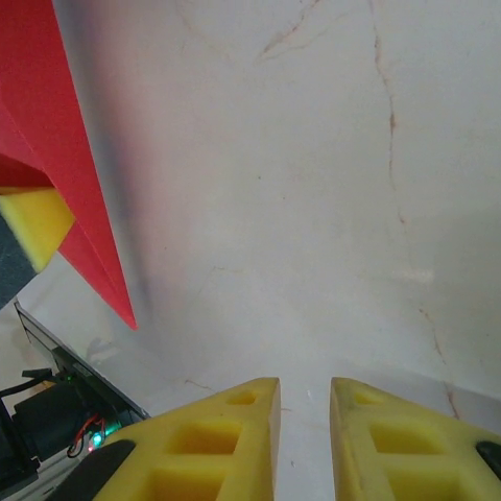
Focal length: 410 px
From the viewpoint of this photo, the plane located at column 30, row 125 is 156mm away.
Measured against the claw, the plane located at column 30, row 125 lies left.
